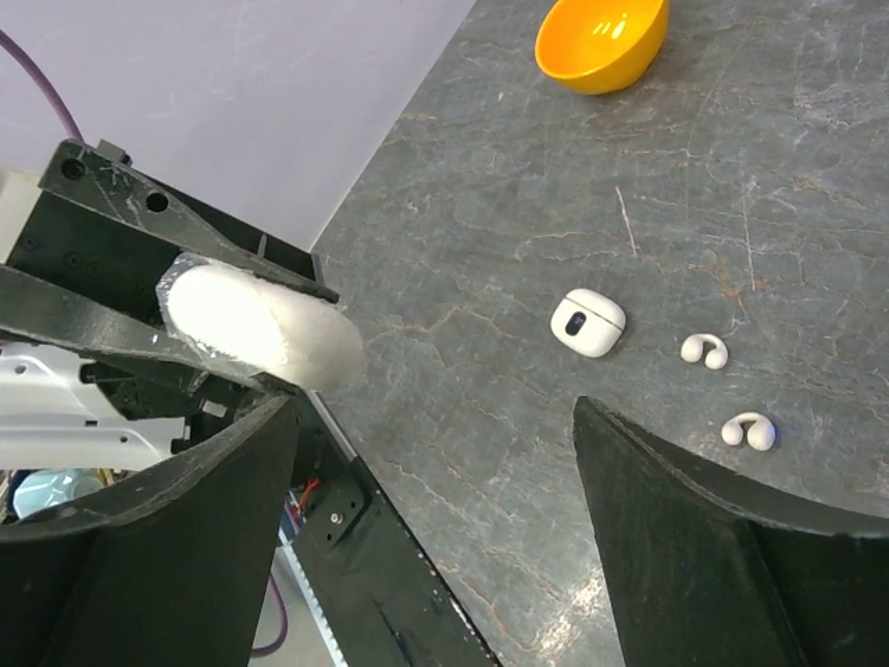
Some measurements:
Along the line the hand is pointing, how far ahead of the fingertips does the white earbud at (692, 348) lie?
14.0 cm.
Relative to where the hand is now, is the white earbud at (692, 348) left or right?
Right.
